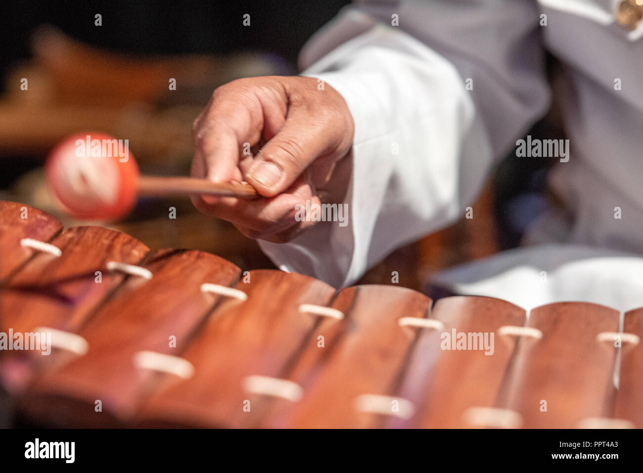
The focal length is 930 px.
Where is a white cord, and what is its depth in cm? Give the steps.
Position in the image: (40, 246)
Edges: (20, 240), (62, 252)
Size in pixels = sqrt((62 - 20)^2 + (252 - 240)^2) = 44 px
Physical size: about 2.8 cm
Distance from the camera = focal length * physical size / size in pixels = 930 * 2.8 / 44 = 59.2 cm
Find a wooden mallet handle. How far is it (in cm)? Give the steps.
Position in the image: (192, 187)
Edges: (138, 183), (260, 196)
Size in pixels = sqrt((260 - 138)^2 + (196 - 183)^2) = 123 px
Physical size: about 7.6 cm
Distance from the camera = focal length * physical size / size in pixels = 930 * 7.6 / 123 = 57.5 cm
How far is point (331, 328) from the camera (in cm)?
58.3
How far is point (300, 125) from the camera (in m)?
0.677
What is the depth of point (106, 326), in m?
0.548
